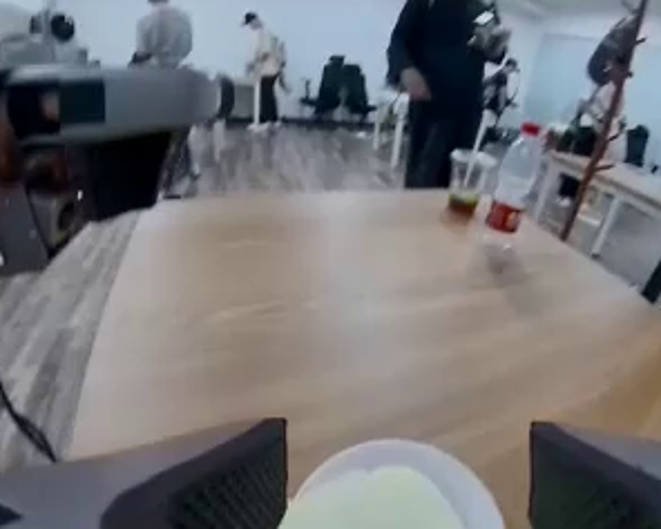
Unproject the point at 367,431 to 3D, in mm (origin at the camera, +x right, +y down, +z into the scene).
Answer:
(28, 147, 278)

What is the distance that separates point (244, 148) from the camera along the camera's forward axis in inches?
156.58

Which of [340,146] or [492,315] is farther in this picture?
[340,146]

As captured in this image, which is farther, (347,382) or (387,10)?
(387,10)

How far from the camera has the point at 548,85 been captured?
446.3 cm

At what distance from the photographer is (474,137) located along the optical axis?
5.400 ft

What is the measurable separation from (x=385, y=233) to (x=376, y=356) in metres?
0.288

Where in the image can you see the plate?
(487,527)

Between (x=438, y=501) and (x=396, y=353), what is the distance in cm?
16.7

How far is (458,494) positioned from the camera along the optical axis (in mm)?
219

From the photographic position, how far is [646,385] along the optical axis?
29.6 centimetres

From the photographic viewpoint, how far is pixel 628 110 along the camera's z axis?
11.390ft

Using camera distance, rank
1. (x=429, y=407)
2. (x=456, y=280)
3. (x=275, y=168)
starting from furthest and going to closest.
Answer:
(x=275, y=168) → (x=456, y=280) → (x=429, y=407)

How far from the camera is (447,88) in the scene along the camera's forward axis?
1483 mm

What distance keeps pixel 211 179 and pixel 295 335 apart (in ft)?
10.043

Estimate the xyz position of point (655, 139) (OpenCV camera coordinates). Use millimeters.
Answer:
(4439, -1805, 3206)

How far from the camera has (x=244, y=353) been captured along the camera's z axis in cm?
35.0

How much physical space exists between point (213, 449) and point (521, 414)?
0.318 m
